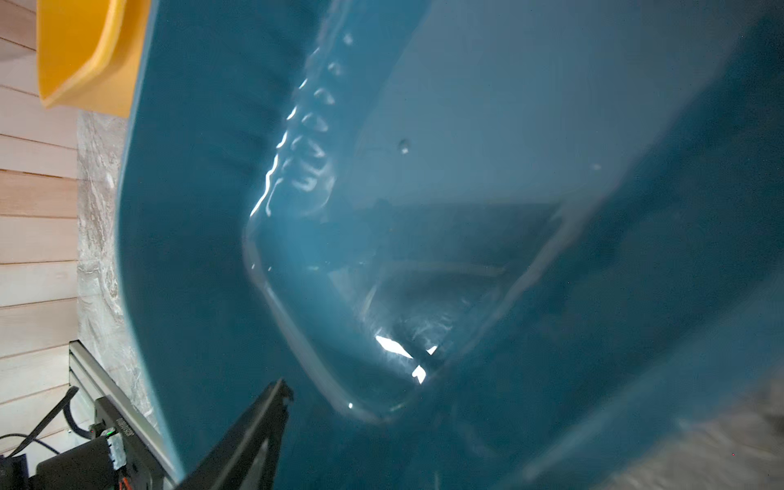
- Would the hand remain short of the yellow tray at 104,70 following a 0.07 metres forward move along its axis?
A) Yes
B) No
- A
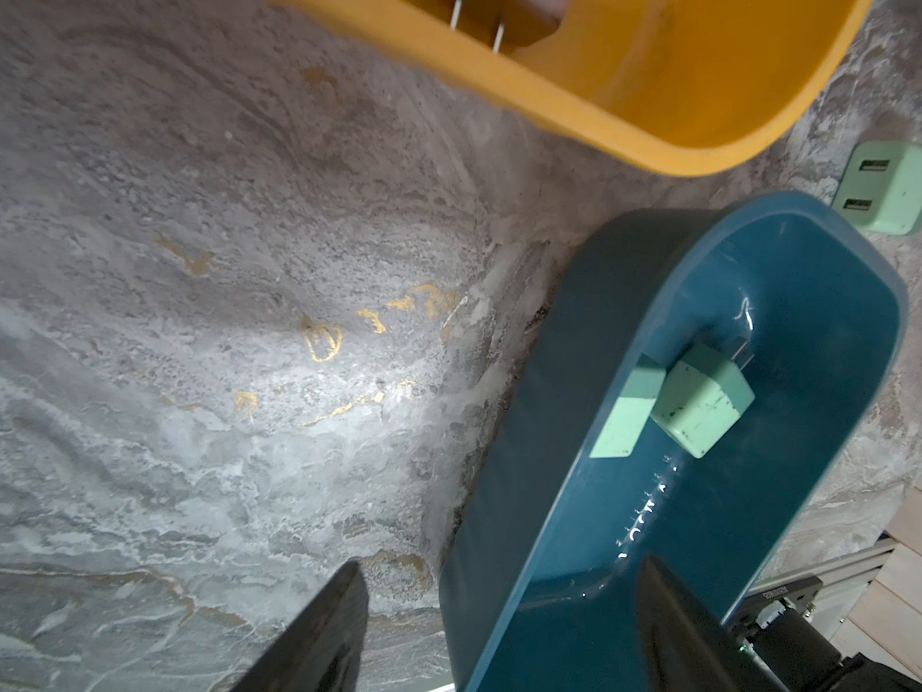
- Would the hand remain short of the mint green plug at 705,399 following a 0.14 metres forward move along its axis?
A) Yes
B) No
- B
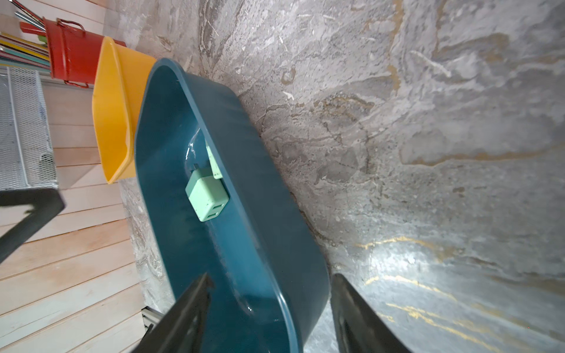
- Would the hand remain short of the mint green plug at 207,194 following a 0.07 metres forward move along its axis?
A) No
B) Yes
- B
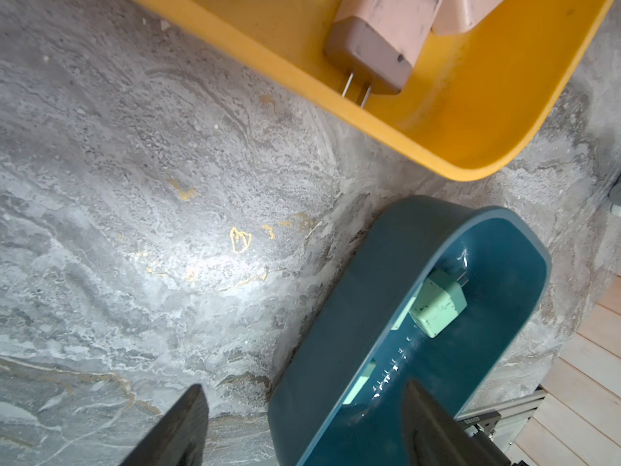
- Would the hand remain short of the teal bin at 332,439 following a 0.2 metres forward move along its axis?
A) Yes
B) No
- B
